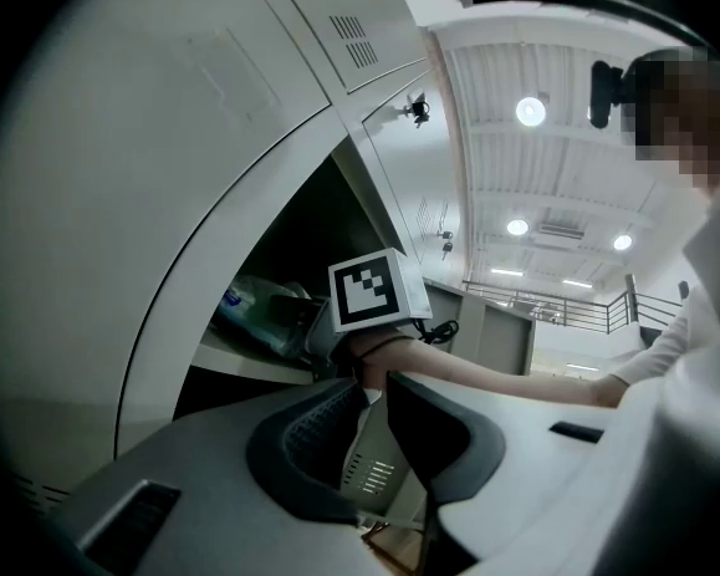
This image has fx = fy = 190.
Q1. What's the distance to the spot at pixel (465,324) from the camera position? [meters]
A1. Approx. 0.288m.

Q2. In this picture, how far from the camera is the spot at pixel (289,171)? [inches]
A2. Approx. 4.3in.

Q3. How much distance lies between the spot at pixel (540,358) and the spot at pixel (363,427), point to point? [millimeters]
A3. Approx. 5022mm.

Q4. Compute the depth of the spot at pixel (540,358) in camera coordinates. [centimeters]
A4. Approx. 298.7cm.

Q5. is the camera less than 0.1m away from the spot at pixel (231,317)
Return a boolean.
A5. False

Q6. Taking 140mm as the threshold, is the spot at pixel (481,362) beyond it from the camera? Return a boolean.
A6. True

